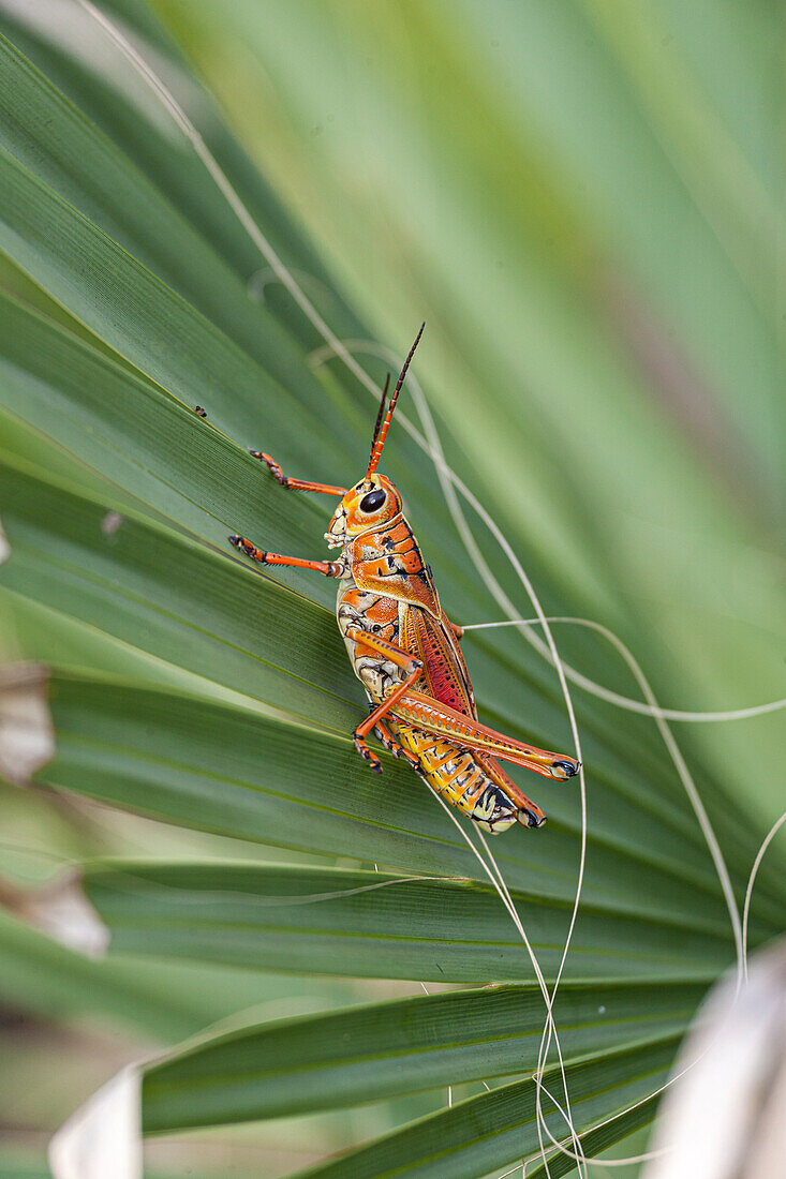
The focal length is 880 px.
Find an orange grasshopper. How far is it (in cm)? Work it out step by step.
Position in the image: (413, 650)
Edge pixels: (261, 451), (499, 830)
Size in pixels = sqrt((499 - 261)^2 + (830 - 451)^2) = 448 px
Physical size: about 6.9 cm
Distance from the camera = focal length * physical size / size in pixels = 880 * 6.9 / 448 = 13.6 cm
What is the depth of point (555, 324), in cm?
17.5
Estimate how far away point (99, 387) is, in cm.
10.3
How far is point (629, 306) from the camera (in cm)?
17.7
